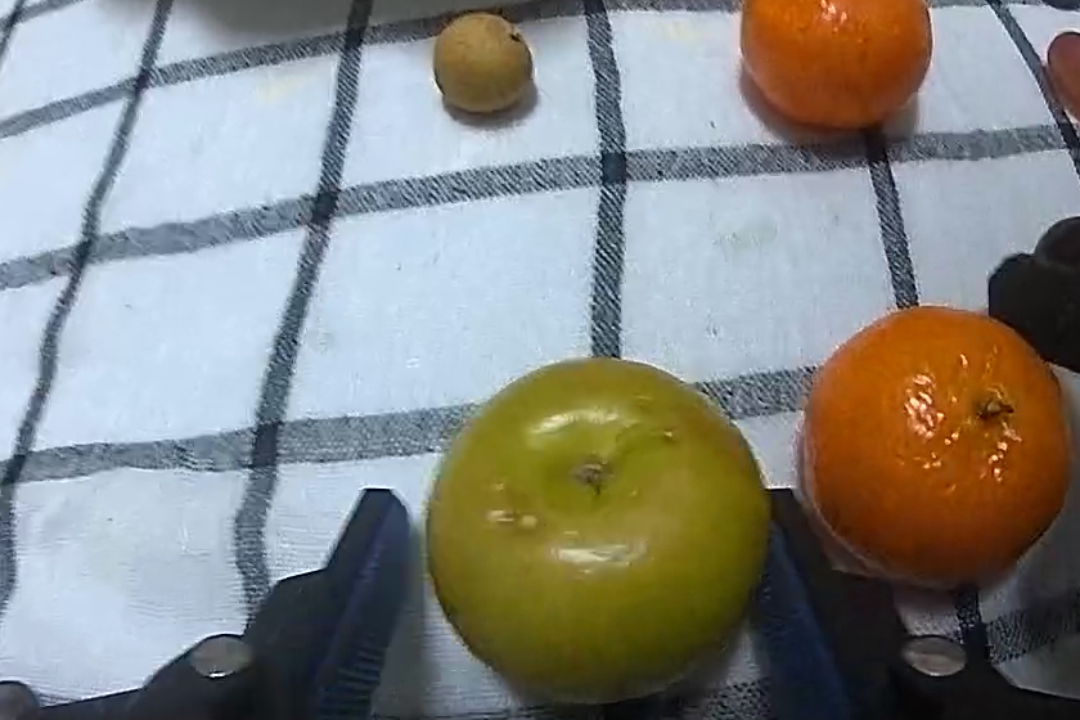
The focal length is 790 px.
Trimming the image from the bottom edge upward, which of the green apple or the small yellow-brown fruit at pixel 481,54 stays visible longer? the small yellow-brown fruit
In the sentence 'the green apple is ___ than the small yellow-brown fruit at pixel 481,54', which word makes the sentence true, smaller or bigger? bigger
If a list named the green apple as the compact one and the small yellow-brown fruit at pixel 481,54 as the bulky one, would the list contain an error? yes
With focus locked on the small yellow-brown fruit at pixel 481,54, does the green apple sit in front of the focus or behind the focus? in front of the focus
